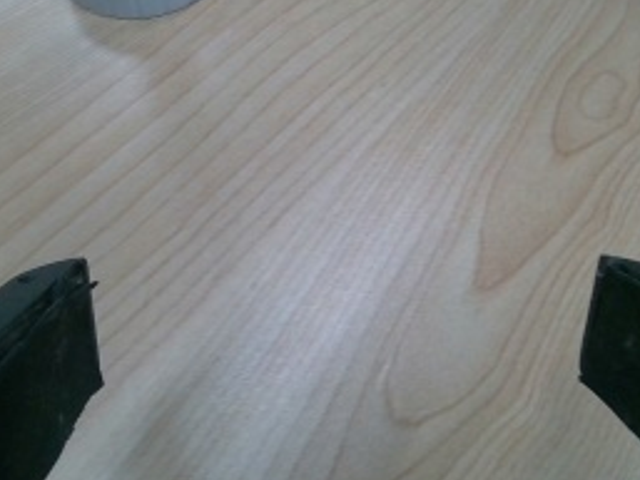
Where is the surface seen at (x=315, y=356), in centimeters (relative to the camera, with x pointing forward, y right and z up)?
(13.3, -0.1, -2.9)

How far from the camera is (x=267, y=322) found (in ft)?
0.45

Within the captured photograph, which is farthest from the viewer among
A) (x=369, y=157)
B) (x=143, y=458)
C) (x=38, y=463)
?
(x=369, y=157)

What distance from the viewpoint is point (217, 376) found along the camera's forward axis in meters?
0.13

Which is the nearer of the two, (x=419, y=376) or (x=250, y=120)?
(x=419, y=376)

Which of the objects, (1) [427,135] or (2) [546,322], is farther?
(1) [427,135]

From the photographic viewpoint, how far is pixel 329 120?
0.17 metres

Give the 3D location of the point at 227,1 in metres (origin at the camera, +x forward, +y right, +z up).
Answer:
(0.198, -0.034, 0.088)

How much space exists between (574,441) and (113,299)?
11.7 cm

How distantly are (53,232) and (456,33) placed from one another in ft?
0.49

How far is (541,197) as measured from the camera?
0.16 meters

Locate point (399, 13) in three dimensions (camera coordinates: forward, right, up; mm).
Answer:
(199, 29, 82)

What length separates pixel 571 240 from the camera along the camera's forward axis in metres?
0.16

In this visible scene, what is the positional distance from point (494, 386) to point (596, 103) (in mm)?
105

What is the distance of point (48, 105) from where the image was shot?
0.17m

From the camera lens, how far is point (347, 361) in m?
0.13

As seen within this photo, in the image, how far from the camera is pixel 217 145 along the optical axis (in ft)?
0.54

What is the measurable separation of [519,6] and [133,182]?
15.4 centimetres

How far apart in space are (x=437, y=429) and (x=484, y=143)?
3.52 inches

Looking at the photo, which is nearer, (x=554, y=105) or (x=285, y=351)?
(x=285, y=351)

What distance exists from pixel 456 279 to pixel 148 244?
8.4cm

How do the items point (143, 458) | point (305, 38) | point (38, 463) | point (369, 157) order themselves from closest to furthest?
point (38, 463), point (143, 458), point (369, 157), point (305, 38)

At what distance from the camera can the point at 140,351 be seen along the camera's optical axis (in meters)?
0.13
